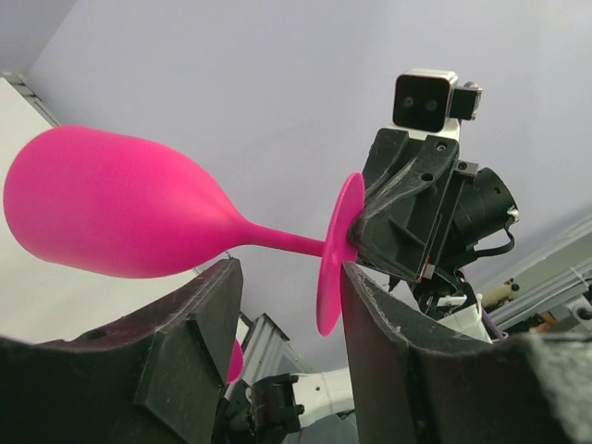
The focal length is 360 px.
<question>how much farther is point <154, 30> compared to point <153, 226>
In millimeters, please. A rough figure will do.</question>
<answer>525 mm</answer>
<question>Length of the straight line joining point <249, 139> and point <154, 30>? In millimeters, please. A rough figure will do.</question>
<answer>271 mm</answer>
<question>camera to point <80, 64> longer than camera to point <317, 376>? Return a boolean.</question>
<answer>true</answer>
